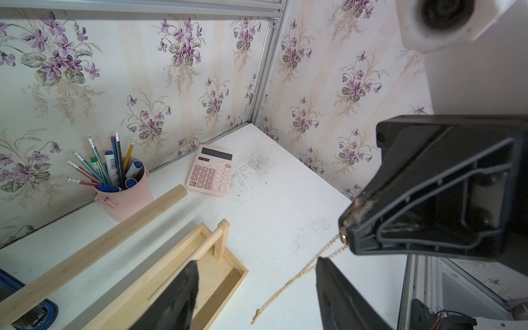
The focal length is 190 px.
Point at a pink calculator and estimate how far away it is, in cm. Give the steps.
Position in the image: (211, 172)
Edges: (206, 192), (217, 146)
Apparent size = sqrt((217 - 206)^2 + (192 - 146)^2) = 47 px
Physical size: about 14.7 cm
Distance = focal length * physical size / apparent size = 190 * 14.7 / 47 = 59.4 cm
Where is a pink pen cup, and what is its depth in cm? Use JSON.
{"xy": [123, 203], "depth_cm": 38.2}
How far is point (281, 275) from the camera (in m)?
0.443
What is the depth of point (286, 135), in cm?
79.7
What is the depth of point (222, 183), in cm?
55.0
